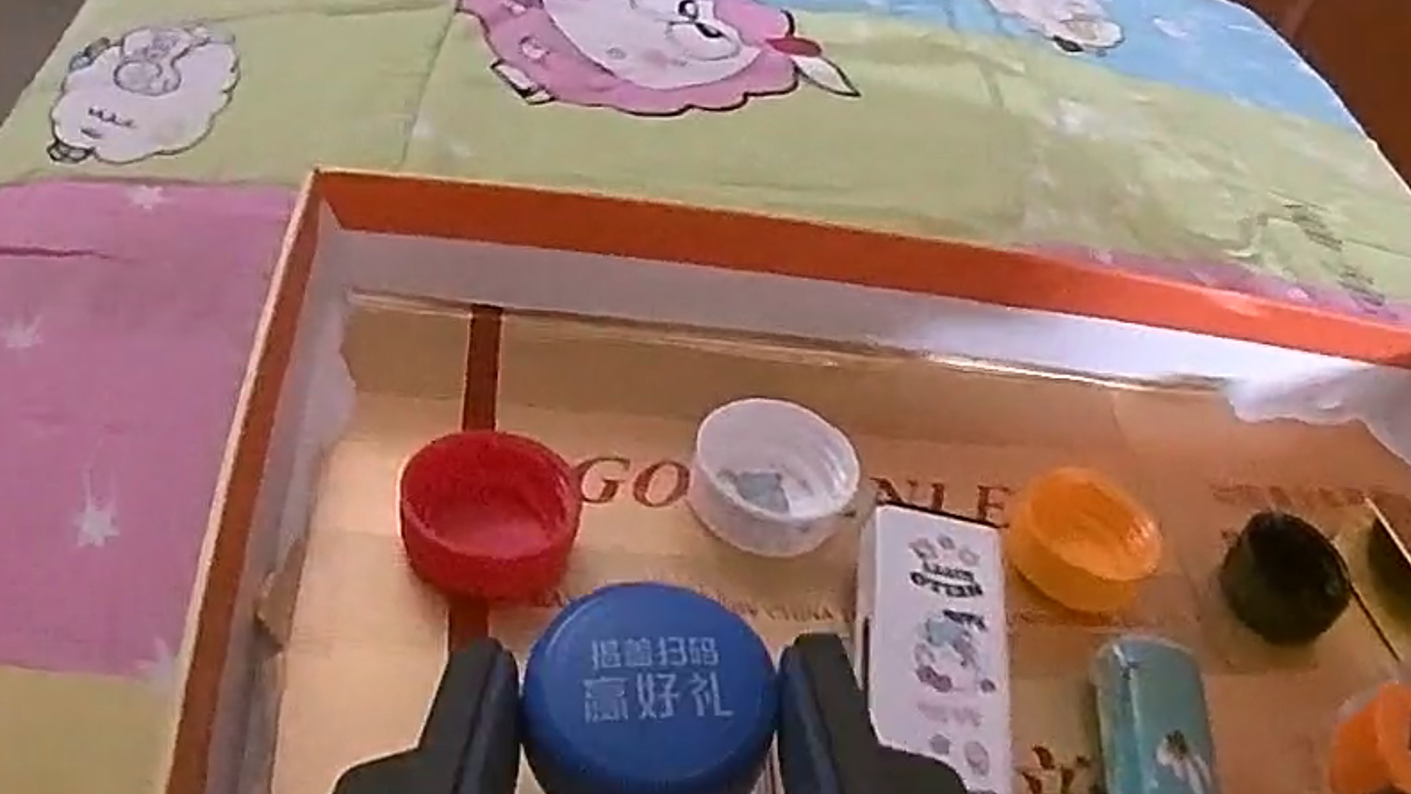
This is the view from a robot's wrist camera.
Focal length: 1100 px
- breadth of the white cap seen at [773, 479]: 3.2cm
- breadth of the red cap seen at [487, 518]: 3.1cm
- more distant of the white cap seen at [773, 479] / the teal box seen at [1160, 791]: the white cap
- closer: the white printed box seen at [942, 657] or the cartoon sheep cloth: the white printed box
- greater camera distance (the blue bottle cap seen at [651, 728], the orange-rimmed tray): the orange-rimmed tray
